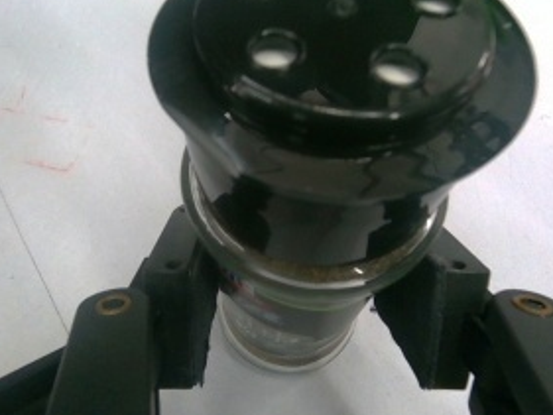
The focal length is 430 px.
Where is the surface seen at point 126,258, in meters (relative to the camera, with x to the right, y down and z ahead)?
(-0.050, 0.017, 0.140)

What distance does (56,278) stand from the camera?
0.14 meters

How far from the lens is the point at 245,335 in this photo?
9.6 cm

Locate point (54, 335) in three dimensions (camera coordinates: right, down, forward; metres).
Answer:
(-0.068, 0.039, 0.126)

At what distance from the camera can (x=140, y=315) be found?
63 millimetres

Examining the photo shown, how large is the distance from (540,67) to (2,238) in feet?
0.75

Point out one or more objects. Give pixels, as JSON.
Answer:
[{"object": "small glass jar", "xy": [288, 327]}]

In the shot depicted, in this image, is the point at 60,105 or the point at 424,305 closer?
the point at 424,305

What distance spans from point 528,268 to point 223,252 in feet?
0.41

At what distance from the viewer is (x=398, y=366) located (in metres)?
0.13

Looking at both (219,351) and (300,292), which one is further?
(219,351)

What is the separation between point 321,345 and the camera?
92 millimetres

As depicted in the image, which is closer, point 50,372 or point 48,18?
point 50,372

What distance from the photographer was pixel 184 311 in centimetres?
7.0

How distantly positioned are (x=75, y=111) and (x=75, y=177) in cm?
3.3

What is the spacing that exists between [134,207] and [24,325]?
2.00 inches

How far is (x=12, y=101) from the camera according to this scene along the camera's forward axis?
0.17m

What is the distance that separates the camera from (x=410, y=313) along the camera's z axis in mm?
84
